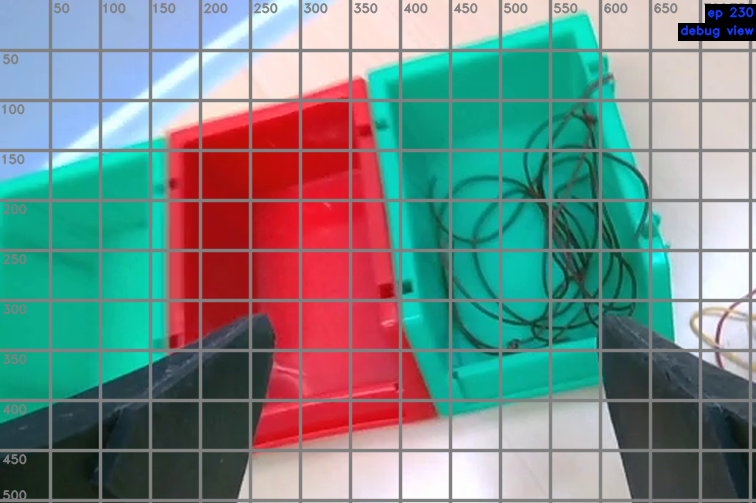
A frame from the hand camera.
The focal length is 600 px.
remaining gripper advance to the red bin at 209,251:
5 inches
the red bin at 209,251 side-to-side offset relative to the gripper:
left by 5 inches
